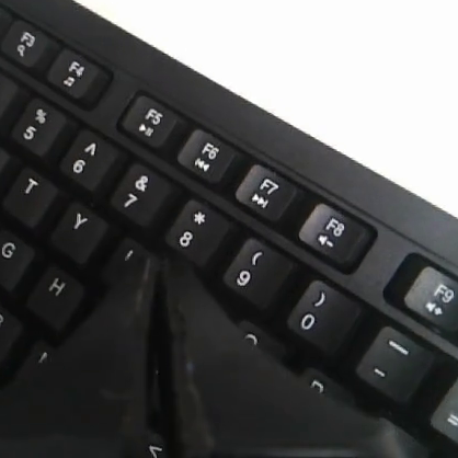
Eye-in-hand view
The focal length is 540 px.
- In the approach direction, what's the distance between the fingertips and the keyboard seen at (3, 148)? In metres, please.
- 0.059 metres
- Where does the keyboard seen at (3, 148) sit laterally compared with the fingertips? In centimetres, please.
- left: 4.6 centimetres
